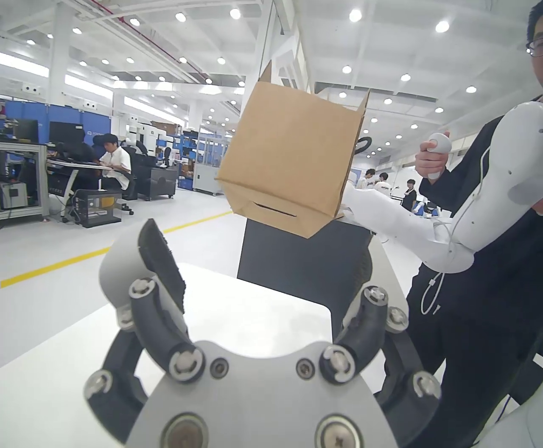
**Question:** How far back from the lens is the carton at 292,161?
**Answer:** 11.7 centimetres.

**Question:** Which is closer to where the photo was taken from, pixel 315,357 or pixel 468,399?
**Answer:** Pixel 315,357.

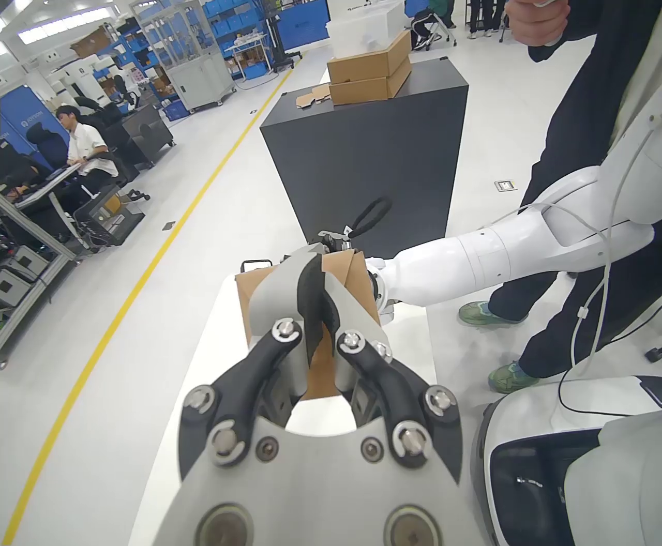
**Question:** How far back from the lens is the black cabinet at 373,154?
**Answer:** 96.7 centimetres.

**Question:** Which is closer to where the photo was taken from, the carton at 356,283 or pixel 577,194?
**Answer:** The carton at 356,283.

